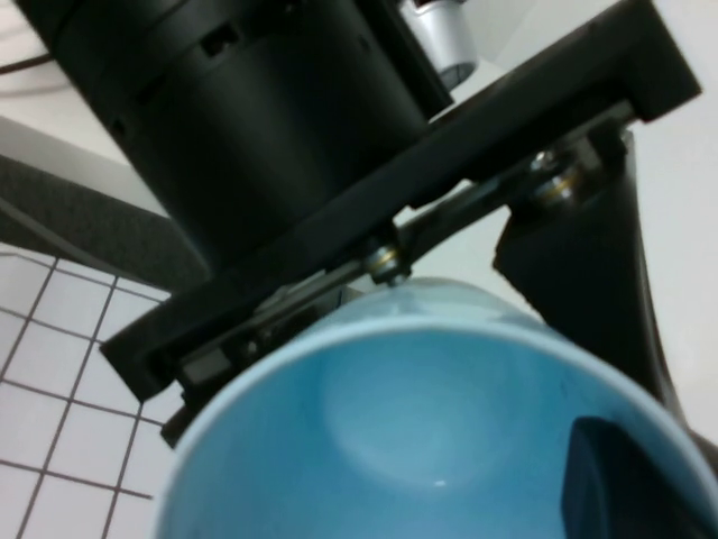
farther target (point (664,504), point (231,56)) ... point (231,56)
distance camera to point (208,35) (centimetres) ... 13
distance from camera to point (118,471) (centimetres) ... 40
